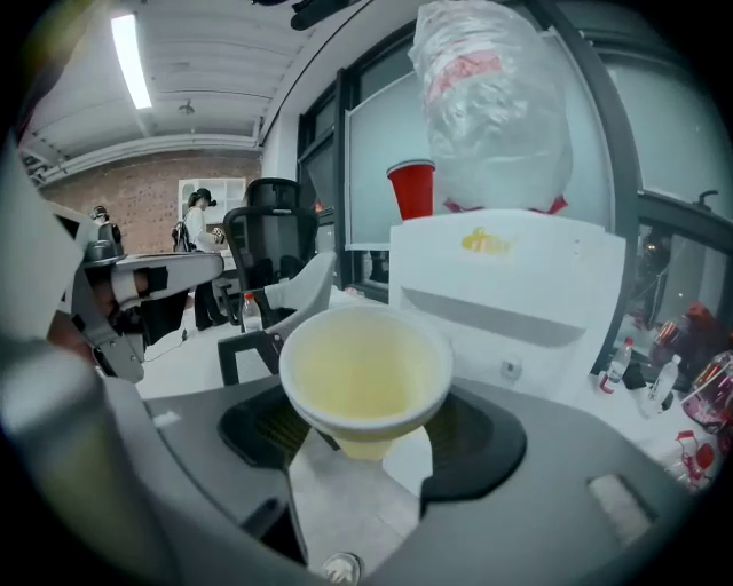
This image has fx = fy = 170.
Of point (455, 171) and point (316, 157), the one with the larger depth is point (316, 157).
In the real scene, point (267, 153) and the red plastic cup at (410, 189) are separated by 296.2 centimetres, point to point.
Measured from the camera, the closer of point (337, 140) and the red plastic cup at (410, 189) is the red plastic cup at (410, 189).
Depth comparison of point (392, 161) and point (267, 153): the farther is point (267, 153).
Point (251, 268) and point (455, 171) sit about 90.9 centimetres from each other.
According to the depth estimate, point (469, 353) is 22.7 centimetres from the camera.
